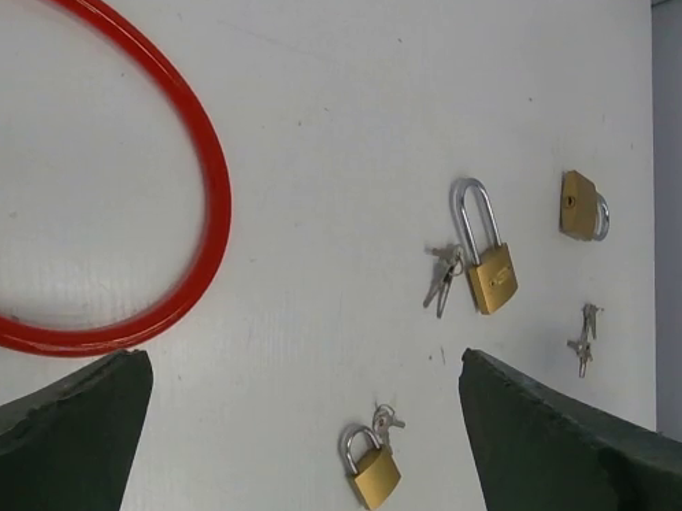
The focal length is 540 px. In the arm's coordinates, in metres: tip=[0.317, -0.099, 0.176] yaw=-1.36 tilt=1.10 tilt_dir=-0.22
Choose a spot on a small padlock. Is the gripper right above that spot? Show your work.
Small padlock: pixel (374, 470)
Where the gripper would land: (104, 345)
Error right in the picture ≈ 0.188 m
Error up in the picture ≈ -0.089 m
Picture right, in the arm's axes = (cos(yaw), sin(yaw)) = (cos(-1.36), sin(-1.36)) = (0.209, -0.978)
Picture up, in the arm's axes = (-sin(yaw), cos(yaw)) = (0.978, 0.209)
Move = error right * picture right + error up * picture up = 0.188 * (0.209, -0.978) + (-0.089) * (0.978, 0.209) = (-0.048, -0.202) m
Goal = tip + move = (0.317, -0.099) + (-0.048, -0.202) = (0.269, -0.301) m
Length of the move = sqrt((-0.048)^2 + (-0.202)^2) = 0.208 m
Lined up (within 0.02 m)? 0.208 >= 0.02, so no
